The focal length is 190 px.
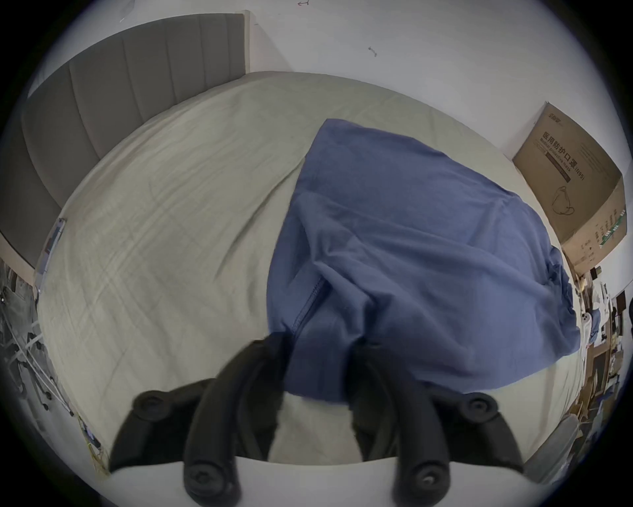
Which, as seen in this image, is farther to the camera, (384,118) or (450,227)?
(384,118)

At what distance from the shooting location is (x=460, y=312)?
0.135 meters

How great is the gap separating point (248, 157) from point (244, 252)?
13.0 centimetres

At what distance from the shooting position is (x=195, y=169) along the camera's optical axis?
178mm

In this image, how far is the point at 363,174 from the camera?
196mm

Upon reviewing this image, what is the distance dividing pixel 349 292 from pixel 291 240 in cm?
5.9

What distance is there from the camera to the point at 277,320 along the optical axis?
124 mm

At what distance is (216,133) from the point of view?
222 mm

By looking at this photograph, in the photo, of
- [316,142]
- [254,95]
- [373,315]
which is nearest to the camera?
[373,315]

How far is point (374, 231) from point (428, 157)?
0.701 ft

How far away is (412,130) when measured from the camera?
0.304 metres

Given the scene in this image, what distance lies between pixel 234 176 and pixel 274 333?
0.519 feet

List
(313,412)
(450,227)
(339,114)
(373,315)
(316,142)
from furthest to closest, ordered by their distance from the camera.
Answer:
(339,114) → (316,142) → (450,227) → (373,315) → (313,412)

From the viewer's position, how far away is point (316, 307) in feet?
0.442

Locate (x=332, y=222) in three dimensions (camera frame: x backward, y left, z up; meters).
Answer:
(-0.156, -0.013, 0.026)

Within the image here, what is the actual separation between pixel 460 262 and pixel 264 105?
0.419m

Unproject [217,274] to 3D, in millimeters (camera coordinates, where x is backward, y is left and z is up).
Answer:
(-124, 72, -14)

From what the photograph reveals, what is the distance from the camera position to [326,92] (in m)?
0.377

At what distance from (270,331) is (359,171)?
18.6 cm

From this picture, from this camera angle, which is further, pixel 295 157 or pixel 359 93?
pixel 359 93

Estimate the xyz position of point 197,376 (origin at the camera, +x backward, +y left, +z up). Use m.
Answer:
(-0.088, 0.077, -0.078)

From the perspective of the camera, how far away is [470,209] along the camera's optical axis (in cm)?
20.2

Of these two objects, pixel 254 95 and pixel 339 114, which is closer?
pixel 339 114
